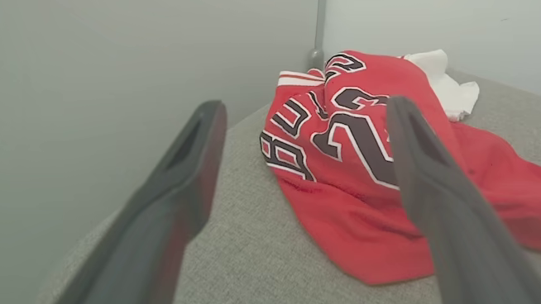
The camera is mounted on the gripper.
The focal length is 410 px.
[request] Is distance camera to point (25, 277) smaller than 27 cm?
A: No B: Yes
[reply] A
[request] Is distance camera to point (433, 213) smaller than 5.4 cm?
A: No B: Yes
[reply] A
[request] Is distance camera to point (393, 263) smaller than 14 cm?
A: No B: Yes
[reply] A
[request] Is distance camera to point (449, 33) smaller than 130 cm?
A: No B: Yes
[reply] B
